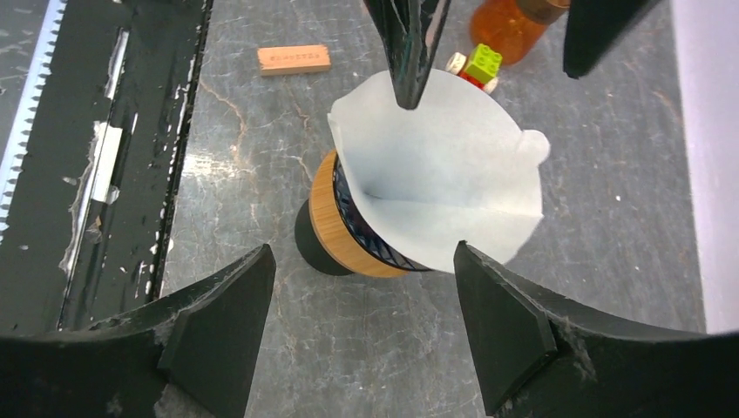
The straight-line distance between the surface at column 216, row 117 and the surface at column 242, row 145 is 1.5 inches.
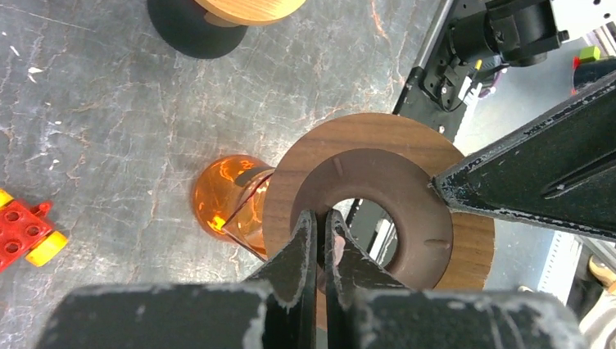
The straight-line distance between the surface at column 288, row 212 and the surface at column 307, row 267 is 2.6 inches.
